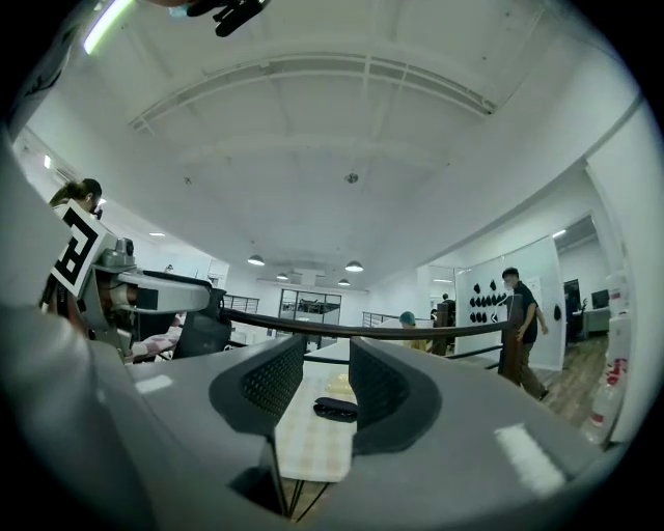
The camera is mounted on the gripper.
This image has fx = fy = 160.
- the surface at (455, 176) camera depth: 6.2 feet
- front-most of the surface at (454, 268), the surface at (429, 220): the surface at (429, 220)
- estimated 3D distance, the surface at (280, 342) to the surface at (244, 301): 22.0 feet
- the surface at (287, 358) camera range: 0.3 feet
